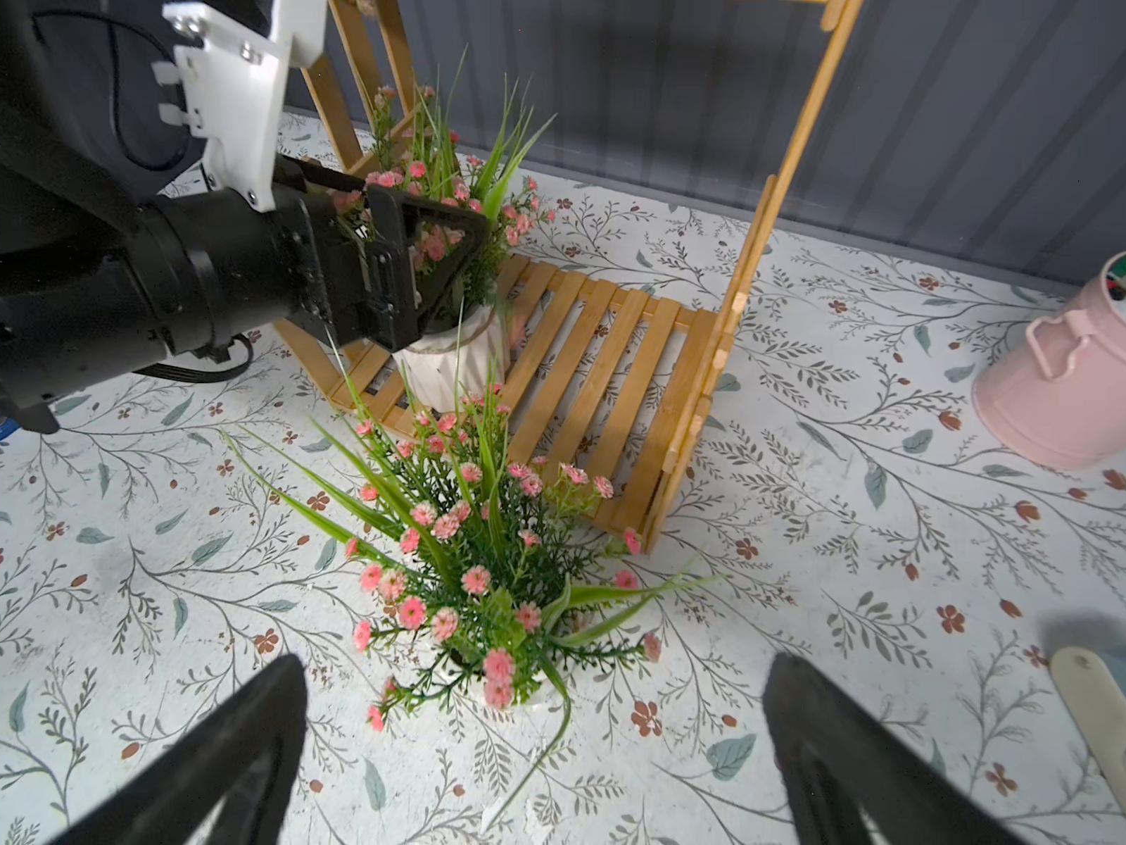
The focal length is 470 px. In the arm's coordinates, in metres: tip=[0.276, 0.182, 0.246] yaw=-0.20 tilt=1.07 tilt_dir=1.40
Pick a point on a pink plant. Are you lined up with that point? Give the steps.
Pink plant: at (477, 576)
Spot straight below the gripper: (570, 742)
Gap right in the image ≈ -0.031 m
Gap up in the image ≈ 0.042 m
Image right, in the arm's axes = (cos(yaw), sin(yaw)) = (cos(-0.20), sin(-0.20)) = (0.980, -0.199)
Image up, in the arm's axes = (-sin(yaw), cos(yaw)) = (0.199, 0.980)
Move = gap right × image right + gap up × image up = -0.031 × (0.980, -0.199) + 0.042 × (0.199, 0.980) = (-0.022, 0.047) m
New position = tip + move = (0.276, 0.182) + (-0.022, 0.047) = (0.254, 0.229) m
Length of the move = √((-0.022)² + 0.047²) = 0.052 m
Lined up (within 0.02 m)? 0.052 ≥ 0.02, so no
